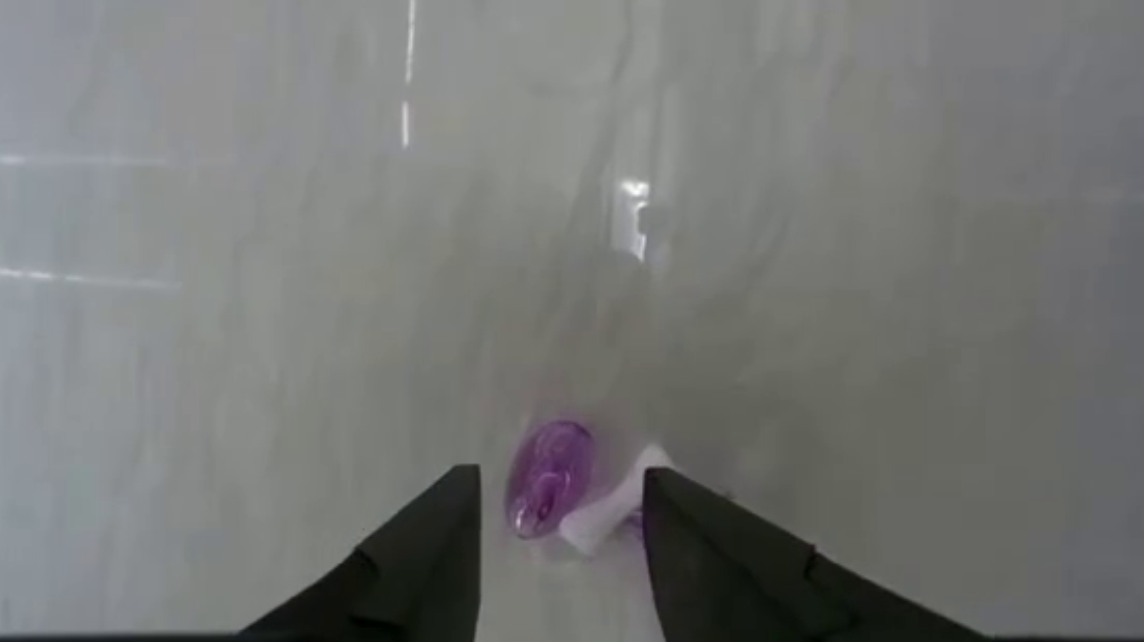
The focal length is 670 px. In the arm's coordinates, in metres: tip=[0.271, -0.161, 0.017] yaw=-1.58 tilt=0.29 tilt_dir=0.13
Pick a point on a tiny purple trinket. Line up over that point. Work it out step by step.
Tiny purple trinket: pixel (554, 458)
Going straight down, the gripper lands at: (560, 471)
Offset right in the picture ≈ -0.001 m
Offset up in the picture ≈ 0.003 m
Picture right, in the arm's axes = (cos(yaw), sin(yaw)) = (cos(-1.58), sin(-1.58)) = (-0.009, -1.000)
Picture up, in the arm's axes = (-sin(yaw), cos(yaw)) = (1.000, -0.009)
Move = offset right × picture right + offset up × picture up = -0.001 × (-0.009, -1.000) + 0.003 × (1.000, -0.009) = (0.003, 0.001) m
Goal = tip + move = (0.271, -0.161) + (0.003, 0.001) = (0.274, -0.160) m
Length of the move = √(0.003² + 0.001²) = 0.003 m
Lined up before moving (within 0.02 m)? 0.003 < 0.02, so yes
